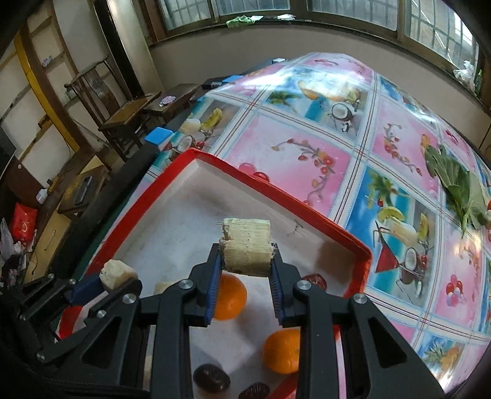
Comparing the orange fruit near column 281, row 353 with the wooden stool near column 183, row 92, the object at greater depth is the wooden stool.
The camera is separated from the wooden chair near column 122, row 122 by 96 cm.
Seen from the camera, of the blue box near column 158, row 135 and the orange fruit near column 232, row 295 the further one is the blue box.
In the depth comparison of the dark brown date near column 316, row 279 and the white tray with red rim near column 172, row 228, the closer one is the dark brown date.
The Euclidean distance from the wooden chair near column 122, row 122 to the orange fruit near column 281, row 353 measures 134 cm.
